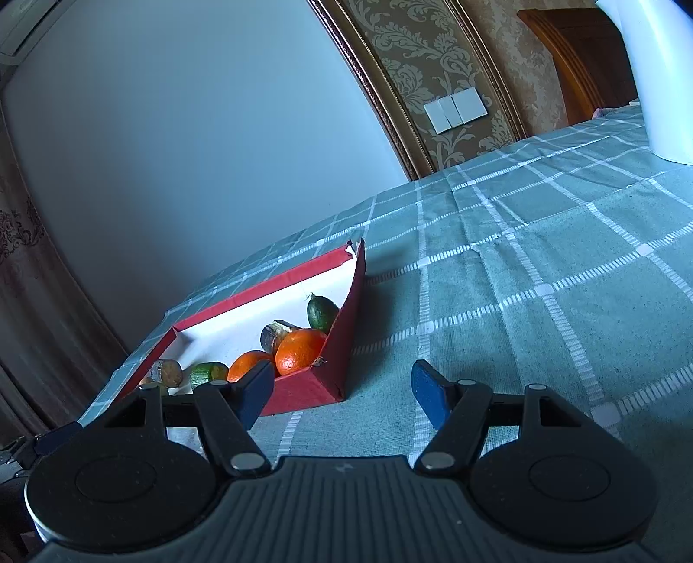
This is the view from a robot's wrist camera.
Estimate the distance from the camera to point <119, 462>.
47 millimeters

quick check: point <245, 406> or point <558, 165> closer to cam?
point <245, 406>

Who's farther from the camera here, point <332, 543> or point <184, 64>?
point <184, 64>

Measure point <460, 223> to point <245, 406>, straight line.
323 millimeters

Checking: how far is point <547, 119> from my camera right now?
806 millimeters

In this picture, how far from the camera is point <460, 223>?
350 millimeters

